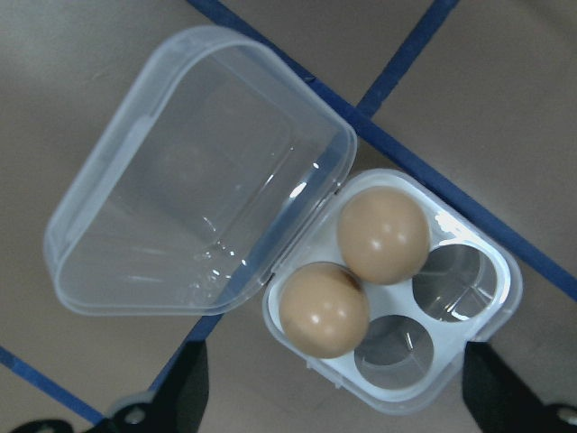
(1) To slide the brown egg seen at 323,301 toward the blue tape seen at 16,365, which way do I push it, right or left, from the camera's view?
Solution: Left
(2) Sweeping the box lid seen at 219,155 closer to the blue tape seen at 16,365: fingers go on which side of the box lid seen at 219,155, left or right, in the camera view?
Solution: Right
(3) Working rightmost-first in the camera view, which should be grasped before the other, the brown egg seen at 323,301 or the box lid seen at 219,155?
Solution: The brown egg
(4) Turn the image a quarter turn counterclockwise. Which of the brown egg seen at 323,301 or the box lid seen at 219,155 would then be further right?
Solution: The brown egg
